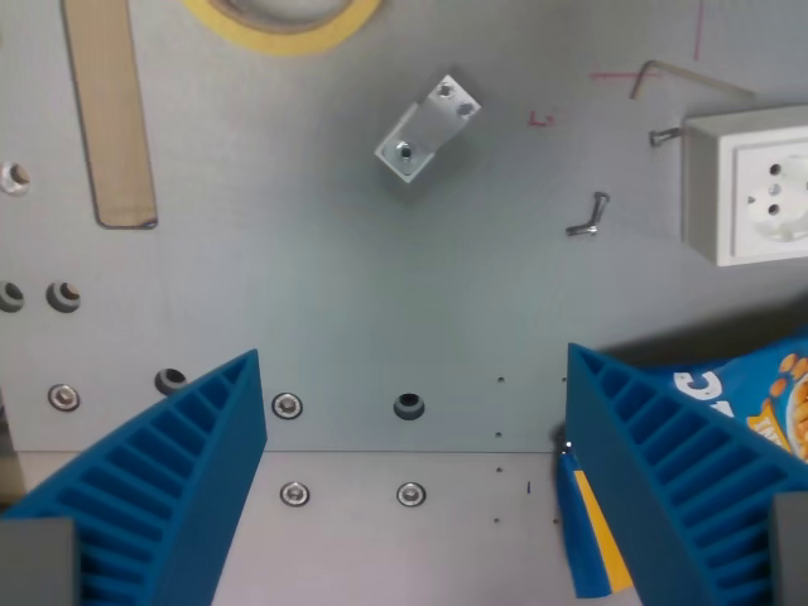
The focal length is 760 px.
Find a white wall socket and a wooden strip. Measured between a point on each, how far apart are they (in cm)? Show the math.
White wall socket: at (751, 183), depth ≈ 34.5 cm
Wooden strip: at (107, 114), depth ≈ 37.8 cm
Offset across the image ≈ 30.4 cm
Depth offset = 37.8 - 34.5 = 3.3 cm
Distance = √(offset across the image² + depth offset²) = √(30.4² + 3.3²) = 30.6 cm
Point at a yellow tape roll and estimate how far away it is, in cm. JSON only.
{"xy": [284, 23], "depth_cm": 35.4}
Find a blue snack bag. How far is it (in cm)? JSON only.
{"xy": [746, 404], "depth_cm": 39.2}
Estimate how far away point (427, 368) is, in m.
0.430
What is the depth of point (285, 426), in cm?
44.3
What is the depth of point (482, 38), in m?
0.363
